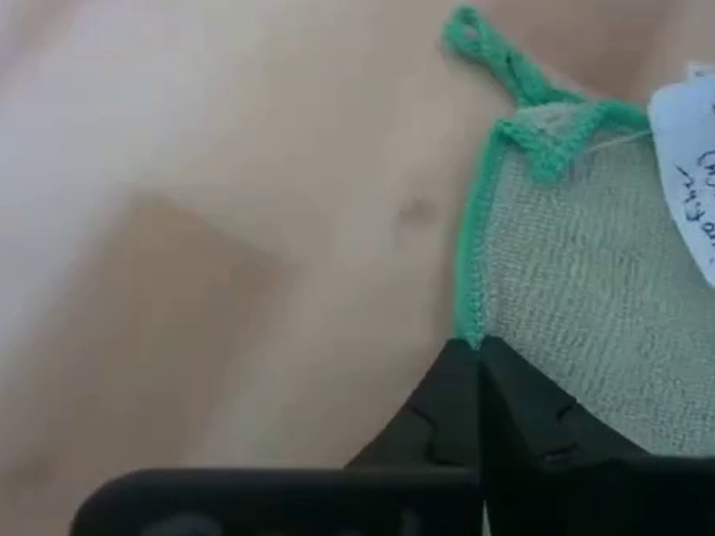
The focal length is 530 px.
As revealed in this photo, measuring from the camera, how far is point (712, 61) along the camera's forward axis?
0.130 m

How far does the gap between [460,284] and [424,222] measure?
0.016 metres

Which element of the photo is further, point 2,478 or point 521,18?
point 521,18

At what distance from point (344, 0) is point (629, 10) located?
0.074 metres

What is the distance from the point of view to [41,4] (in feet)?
0.408

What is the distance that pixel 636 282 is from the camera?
116 mm

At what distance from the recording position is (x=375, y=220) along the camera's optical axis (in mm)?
119

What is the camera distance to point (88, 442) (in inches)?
4.27

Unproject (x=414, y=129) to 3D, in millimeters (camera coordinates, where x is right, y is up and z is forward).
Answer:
(14, 32, 123)

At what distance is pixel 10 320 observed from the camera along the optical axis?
4.41 inches

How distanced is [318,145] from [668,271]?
0.086 m

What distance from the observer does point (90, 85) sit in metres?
0.121

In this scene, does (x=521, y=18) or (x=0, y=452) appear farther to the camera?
(x=521, y=18)

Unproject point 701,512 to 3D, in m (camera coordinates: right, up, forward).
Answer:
(0.023, -0.017, 0.033)

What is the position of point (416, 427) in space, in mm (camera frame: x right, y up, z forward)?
(8, -20, 67)

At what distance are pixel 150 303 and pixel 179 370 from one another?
0.59 inches

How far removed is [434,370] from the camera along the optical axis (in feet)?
0.286

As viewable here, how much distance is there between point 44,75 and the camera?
0.121m

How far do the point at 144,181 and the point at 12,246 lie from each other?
0.029 meters
